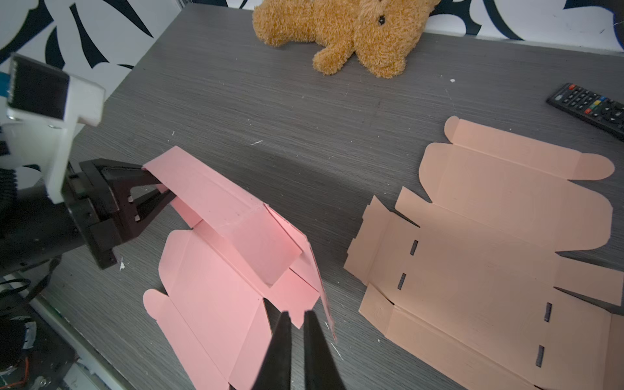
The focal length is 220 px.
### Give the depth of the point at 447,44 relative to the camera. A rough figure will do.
about 41 centimeters

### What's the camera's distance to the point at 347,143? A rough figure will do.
about 37 centimeters

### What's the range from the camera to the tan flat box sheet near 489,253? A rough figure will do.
about 27 centimeters

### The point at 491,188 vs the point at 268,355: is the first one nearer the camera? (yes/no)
no

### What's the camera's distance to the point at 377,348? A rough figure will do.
about 26 centimeters

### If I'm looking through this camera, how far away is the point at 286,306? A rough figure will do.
about 23 centimeters

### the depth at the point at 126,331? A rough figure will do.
about 32 centimeters

